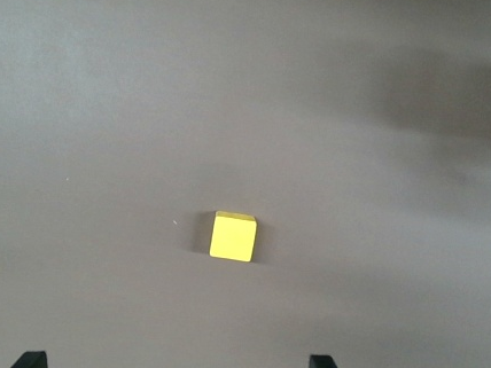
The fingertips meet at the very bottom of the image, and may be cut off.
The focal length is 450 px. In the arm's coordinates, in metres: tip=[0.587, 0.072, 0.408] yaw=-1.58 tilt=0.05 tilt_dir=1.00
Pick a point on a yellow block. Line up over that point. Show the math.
Yellow block: at (233, 237)
Where the gripper would land: (212, 221)
Error right in the image ≈ 0.025 m
Error up in the image ≈ -0.014 m
Image right, in the arm's axes = (cos(yaw), sin(yaw)) = (cos(-1.58), sin(-1.58)) = (-0.009, -1.000)
Image up, in the arm's axes = (-sin(yaw), cos(yaw)) = (1.000, -0.009)
Move = error right * image right + error up * image up = 0.025 * (-0.009, -1.000) + (-0.014) * (1.000, -0.009) = (-0.014, -0.025) m
Target = tip + move = (0.587, 0.072) + (-0.014, -0.025) = (0.573, 0.047) m
Distance to move = sqrt((-0.014)^2 + (-0.025)^2) = 0.029 m
Already lined up (within 0.02 m)? 0.029 >= 0.02, so no
